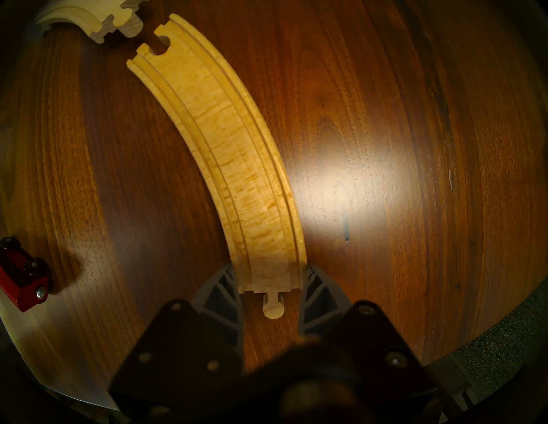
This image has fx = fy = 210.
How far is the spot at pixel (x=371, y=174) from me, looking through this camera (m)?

0.116m.

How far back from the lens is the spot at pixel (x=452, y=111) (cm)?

11.0cm.

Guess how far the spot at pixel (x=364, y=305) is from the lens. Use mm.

75mm.

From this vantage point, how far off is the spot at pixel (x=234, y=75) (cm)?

9.2cm.

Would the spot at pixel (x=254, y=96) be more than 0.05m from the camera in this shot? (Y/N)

Y.

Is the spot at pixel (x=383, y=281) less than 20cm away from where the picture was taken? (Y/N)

Y.

